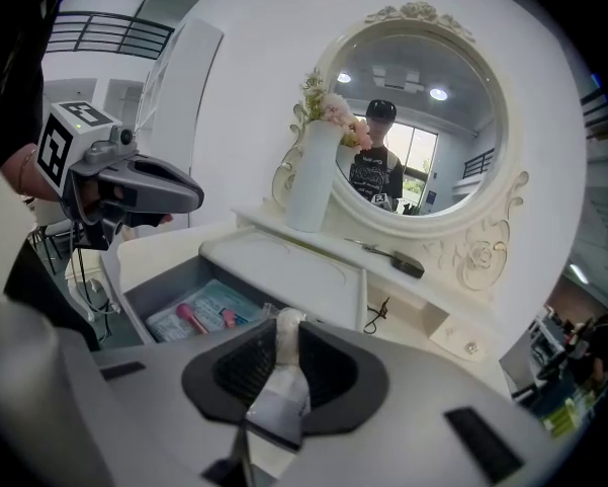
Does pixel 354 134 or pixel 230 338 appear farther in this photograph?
pixel 354 134

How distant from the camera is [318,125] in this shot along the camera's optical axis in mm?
267

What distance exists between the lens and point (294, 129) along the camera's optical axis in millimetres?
379

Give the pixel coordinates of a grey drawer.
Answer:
(144,287)

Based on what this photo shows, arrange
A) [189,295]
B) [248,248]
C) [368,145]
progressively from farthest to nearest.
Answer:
[368,145]
[248,248]
[189,295]

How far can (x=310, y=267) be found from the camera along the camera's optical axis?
0.24m

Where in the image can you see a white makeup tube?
(281, 384)

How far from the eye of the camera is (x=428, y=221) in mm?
284

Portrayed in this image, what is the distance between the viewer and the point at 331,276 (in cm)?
22.9

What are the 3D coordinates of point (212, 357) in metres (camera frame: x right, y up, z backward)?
(-0.037, -0.047, -0.047)

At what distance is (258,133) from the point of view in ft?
1.50

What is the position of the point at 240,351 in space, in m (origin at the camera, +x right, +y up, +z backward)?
(-0.029, -0.050, -0.058)

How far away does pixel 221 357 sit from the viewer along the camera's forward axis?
0.05 meters

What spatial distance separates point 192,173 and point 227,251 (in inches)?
34.62

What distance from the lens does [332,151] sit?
0.960 feet

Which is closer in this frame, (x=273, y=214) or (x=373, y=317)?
(x=373, y=317)

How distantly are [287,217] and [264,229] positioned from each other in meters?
0.06

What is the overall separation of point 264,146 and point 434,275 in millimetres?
616

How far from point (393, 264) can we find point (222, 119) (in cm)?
85.3
